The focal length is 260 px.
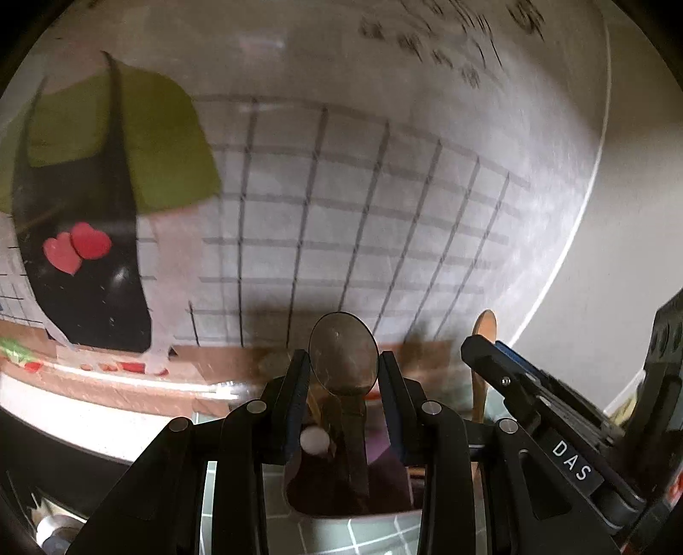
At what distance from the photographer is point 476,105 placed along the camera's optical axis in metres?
0.139

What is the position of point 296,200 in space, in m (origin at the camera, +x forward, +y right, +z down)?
(0.157, -0.029, -0.055)

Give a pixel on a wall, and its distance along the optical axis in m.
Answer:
[363, 214], 0.174 m

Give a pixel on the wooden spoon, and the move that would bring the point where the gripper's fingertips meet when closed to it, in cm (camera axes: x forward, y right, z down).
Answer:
(484,329), offset (1.7, 9.0, -0.9)

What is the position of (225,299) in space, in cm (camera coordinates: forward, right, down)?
(18.4, -8.9, 0.8)

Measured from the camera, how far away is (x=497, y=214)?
0.202 meters

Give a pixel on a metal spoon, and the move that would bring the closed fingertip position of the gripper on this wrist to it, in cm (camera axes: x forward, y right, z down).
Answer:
(343, 354), offset (-0.8, 0.1, -0.3)

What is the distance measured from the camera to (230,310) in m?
0.191

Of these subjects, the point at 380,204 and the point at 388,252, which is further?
the point at 388,252

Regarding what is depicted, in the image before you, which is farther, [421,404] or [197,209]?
[197,209]

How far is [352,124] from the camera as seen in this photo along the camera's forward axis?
136 mm

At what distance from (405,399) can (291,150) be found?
0.461ft

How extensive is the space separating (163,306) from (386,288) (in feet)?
0.604

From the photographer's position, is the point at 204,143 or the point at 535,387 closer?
the point at 535,387

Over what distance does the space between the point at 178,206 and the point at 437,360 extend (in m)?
0.318

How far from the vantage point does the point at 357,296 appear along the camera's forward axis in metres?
0.215

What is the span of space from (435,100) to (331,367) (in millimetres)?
175

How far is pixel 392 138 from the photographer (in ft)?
0.479

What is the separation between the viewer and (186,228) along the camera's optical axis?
0.146 m

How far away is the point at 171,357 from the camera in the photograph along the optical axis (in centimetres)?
20.4

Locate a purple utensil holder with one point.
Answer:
(384, 483)
